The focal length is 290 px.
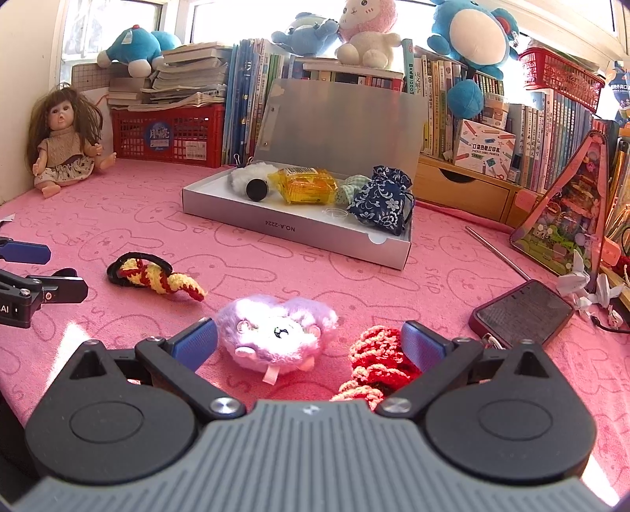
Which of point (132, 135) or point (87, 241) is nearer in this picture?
point (87, 241)

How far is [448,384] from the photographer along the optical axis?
0.207ft

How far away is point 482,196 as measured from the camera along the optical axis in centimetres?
49.8

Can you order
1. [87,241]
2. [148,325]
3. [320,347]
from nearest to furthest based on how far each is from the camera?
1. [320,347]
2. [148,325]
3. [87,241]

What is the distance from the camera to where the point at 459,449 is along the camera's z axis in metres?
0.039

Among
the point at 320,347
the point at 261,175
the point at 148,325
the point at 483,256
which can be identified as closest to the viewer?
the point at 320,347

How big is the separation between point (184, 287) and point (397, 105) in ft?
1.571

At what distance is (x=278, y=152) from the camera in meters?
0.555

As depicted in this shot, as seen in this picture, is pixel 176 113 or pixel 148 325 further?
pixel 176 113

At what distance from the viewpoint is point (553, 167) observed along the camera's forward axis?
0.449 meters

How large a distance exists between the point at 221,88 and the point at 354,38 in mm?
312

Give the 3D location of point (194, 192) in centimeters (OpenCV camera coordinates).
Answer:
(-15.4, -7.7, 35.5)

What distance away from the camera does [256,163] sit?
533 mm

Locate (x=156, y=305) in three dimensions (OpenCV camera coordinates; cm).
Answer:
(-13.0, 4.5, 21.8)

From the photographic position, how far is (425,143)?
55.5 cm

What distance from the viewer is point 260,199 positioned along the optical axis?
43.6 centimetres

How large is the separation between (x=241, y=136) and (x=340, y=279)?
0.443m

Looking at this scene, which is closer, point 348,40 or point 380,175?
point 380,175

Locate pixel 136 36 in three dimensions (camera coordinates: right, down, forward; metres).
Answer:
(-0.422, -0.515, 0.463)

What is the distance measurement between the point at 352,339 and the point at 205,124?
562mm

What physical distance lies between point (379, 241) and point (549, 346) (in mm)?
221

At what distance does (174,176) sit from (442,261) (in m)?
0.502

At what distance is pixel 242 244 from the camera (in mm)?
321
